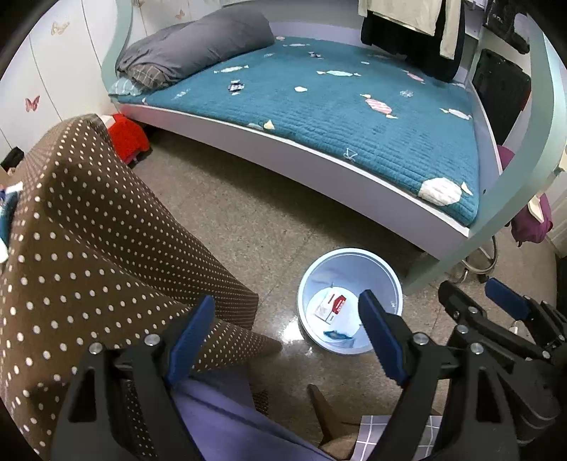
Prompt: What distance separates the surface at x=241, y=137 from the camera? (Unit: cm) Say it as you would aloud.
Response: Fifty-eight centimetres.

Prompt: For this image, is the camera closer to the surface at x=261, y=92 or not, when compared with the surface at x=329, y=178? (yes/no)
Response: No.

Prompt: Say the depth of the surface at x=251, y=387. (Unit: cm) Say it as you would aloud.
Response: Fifty-eight centimetres.

